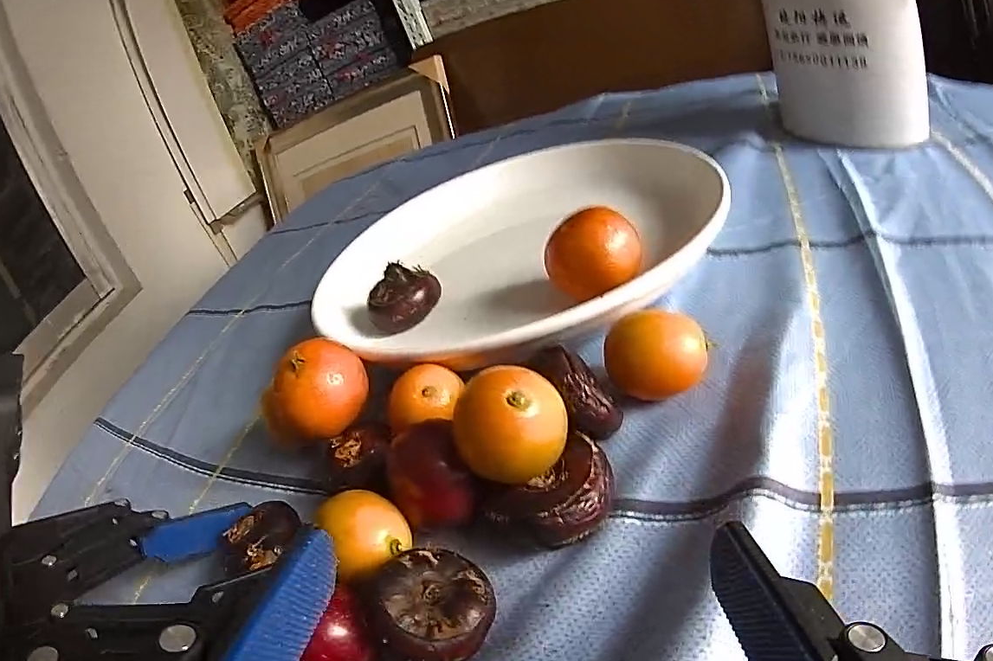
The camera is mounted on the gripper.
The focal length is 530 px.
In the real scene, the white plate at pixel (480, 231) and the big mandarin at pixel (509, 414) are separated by 10.0 inches, point to point.
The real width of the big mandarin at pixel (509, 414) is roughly 1.4 inches.
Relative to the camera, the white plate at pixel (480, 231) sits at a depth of 14.9 inches.
